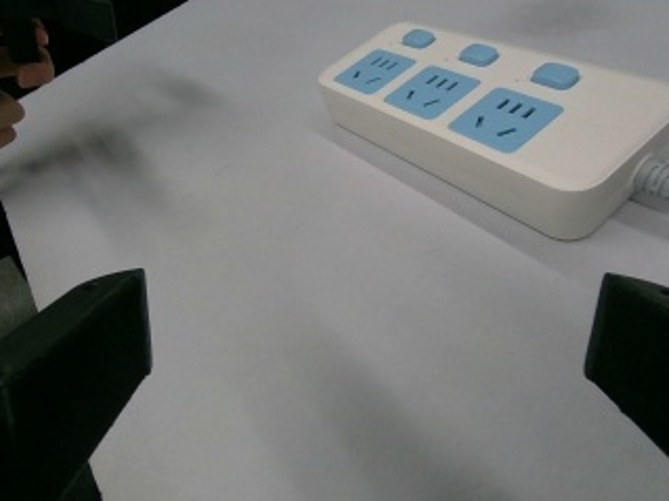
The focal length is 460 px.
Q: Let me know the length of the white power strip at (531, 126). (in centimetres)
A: That's around 15.7 centimetres.
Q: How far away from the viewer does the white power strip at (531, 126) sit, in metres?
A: About 0.181 metres from the camera.
